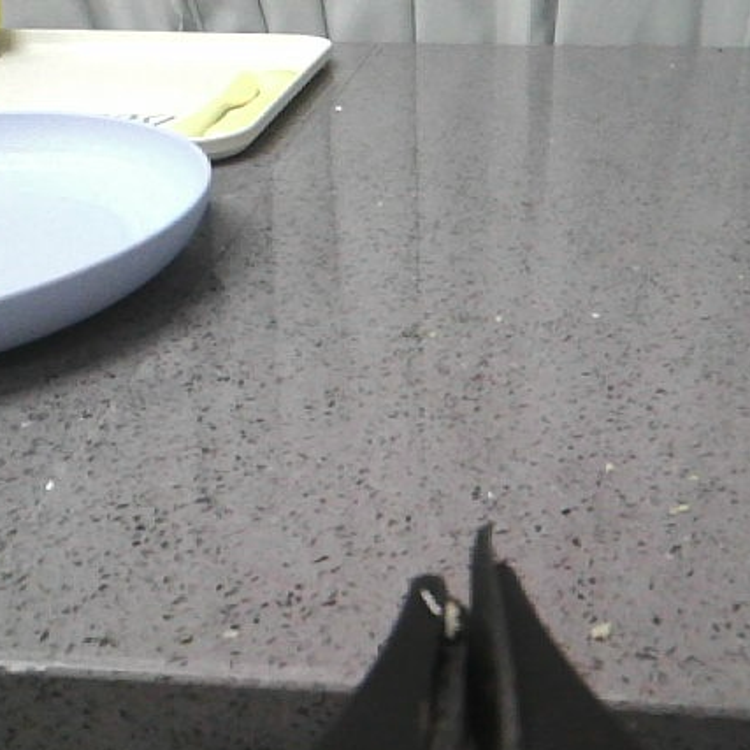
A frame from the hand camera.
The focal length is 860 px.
does the gripper need to shift left to line up with the plate seen at (30, 218)
(yes/no)
Answer: Yes.
In the direction the gripper is pointing, how far off is the plate seen at (30, 218)?
Answer: Approximately 11.1 in.
vertical gripper-frame offset to the plate seen at (30, 218)?
Answer: Up by 0.5 in.
